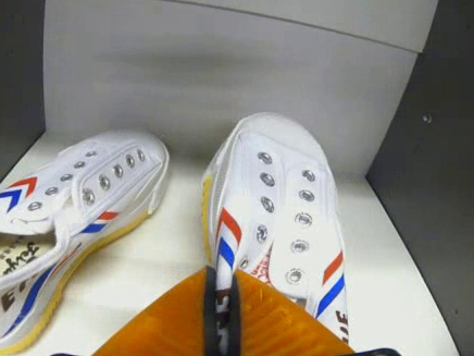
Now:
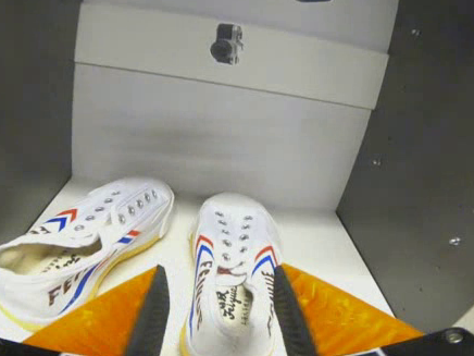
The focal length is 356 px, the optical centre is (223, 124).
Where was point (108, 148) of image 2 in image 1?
[90, 93]
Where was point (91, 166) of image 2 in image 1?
[70, 115]
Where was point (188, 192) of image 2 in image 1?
[189, 147]
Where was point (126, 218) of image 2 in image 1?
[96, 194]
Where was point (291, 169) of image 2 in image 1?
[318, 124]
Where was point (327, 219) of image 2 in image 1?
[356, 186]
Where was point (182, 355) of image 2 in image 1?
out of view
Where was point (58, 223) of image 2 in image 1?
[8, 200]
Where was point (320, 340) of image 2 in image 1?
on the gripper
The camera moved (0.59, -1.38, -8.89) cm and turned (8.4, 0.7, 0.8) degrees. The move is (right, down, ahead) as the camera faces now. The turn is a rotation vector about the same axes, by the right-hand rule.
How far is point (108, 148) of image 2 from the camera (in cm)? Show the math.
In image 1: (90, 93)
Lens distortion: too large to triangulate
Depth ≈ 41.4 cm
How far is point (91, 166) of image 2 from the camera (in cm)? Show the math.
In image 1: (70, 115)
Lens distortion: too large to triangulate
Depth ≈ 42.3 cm
